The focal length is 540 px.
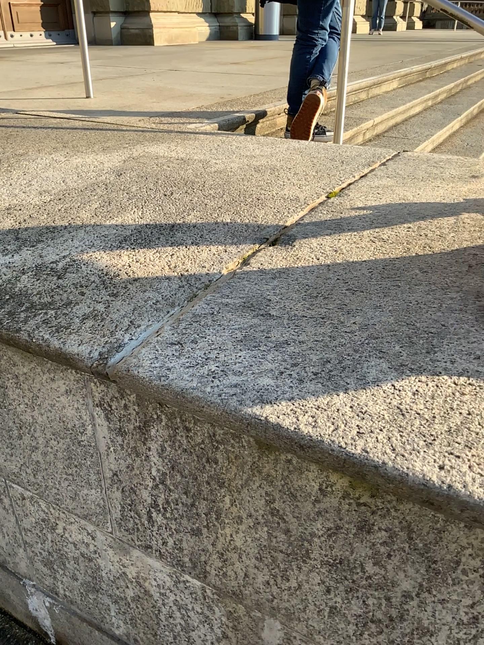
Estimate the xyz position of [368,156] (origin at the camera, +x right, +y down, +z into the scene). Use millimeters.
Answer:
(389, -488, 1643)

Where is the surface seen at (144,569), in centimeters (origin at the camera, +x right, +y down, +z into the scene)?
(-20, 53, 113)

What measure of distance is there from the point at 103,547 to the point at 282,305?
737 millimetres

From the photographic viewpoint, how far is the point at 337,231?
3.44 feet

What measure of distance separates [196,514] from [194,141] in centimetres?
134

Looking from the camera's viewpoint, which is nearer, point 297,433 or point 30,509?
point 297,433

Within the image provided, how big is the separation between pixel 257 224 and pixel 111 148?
0.84 metres

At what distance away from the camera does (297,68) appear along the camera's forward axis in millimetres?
2543

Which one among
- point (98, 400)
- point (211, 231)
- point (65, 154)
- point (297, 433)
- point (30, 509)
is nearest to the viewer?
point (297, 433)

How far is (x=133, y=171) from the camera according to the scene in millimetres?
1452

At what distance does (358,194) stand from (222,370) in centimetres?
77

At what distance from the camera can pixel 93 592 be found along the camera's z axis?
1.31 m

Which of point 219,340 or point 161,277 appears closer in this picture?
point 219,340

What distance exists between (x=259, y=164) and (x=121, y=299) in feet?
2.82

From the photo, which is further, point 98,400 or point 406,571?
point 98,400

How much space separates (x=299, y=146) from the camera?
5.88 feet

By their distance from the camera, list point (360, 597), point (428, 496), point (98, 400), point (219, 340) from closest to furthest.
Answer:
point (428, 496) < point (219, 340) < point (360, 597) < point (98, 400)

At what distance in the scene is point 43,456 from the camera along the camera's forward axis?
113 centimetres

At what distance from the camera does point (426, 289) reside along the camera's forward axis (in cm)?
84

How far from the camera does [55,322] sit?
780 mm

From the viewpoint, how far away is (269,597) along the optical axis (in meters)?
0.94

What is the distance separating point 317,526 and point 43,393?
0.57m

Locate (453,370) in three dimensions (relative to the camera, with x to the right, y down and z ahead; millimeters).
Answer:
(260, 67, 656)
